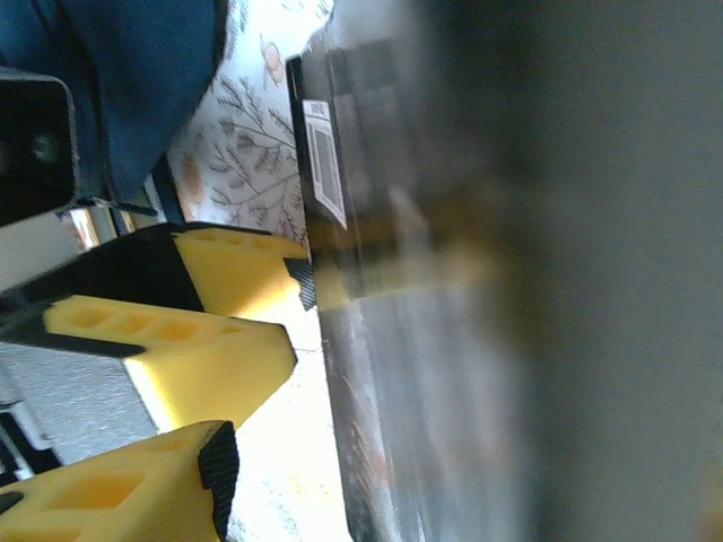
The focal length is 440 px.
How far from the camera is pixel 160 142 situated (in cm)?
21.7

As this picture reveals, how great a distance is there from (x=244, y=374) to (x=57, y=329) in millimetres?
48

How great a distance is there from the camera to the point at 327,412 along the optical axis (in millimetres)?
218

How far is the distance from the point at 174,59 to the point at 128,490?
16.8cm

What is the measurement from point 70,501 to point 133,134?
18.8 centimetres

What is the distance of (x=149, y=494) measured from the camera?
0.205ft

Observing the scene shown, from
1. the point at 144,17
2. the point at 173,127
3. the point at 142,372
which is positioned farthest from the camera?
the point at 173,127

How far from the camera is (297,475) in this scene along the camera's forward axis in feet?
0.919

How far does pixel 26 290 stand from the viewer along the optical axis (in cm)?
13.3

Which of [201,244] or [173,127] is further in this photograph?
[173,127]

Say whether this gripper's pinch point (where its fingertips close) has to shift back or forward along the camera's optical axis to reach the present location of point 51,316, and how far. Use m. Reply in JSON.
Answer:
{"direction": "forward", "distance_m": 0.021}

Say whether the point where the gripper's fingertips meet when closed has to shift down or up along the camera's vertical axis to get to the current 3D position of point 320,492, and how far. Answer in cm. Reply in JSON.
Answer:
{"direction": "down", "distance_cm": 9.6}

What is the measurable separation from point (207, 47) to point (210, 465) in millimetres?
162

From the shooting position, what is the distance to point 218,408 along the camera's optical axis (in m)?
0.111

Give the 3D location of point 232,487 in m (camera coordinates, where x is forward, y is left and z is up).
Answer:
(0.092, 0.028, -0.045)

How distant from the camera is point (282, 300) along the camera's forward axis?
0.174 meters

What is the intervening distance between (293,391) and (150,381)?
0.485ft

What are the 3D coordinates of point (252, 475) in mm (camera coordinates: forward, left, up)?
(361, 93, -169)

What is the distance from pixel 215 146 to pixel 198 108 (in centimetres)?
2.1

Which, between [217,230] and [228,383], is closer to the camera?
[228,383]

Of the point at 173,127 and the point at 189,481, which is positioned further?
the point at 173,127

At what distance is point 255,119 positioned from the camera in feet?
0.602

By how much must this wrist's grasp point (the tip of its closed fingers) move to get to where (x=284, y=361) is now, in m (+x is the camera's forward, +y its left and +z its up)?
(0.028, 0.023, 0.010)

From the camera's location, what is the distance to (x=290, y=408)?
25.3 centimetres

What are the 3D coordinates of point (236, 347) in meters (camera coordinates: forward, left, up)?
(0.112, 0.033, -0.019)

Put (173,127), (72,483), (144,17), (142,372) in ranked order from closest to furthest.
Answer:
(72,483)
(142,372)
(144,17)
(173,127)

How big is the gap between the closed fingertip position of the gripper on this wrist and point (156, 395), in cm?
5.1
